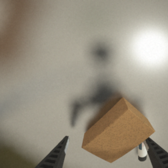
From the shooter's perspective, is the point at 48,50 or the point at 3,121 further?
the point at 3,121

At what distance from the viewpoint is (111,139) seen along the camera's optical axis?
10.5cm

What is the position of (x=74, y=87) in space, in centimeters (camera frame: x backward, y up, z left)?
(-12.7, -0.4, 1.1)

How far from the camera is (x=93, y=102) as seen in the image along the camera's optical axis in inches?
5.03

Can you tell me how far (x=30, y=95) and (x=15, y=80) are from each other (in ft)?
0.101

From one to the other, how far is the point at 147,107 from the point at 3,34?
0.717 feet

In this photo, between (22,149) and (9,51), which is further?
(22,149)

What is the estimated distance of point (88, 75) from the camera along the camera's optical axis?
0.120m

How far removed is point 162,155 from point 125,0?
168 millimetres

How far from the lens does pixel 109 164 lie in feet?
0.512

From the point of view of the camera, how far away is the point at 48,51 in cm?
12.0

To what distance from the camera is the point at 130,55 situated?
4.24 inches

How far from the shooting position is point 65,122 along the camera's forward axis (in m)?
0.141

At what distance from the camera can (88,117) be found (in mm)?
134

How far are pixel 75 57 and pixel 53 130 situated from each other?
0.352 ft

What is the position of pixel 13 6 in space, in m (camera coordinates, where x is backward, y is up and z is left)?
(-0.110, 0.107, 0.104)

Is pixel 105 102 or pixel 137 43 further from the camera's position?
pixel 105 102
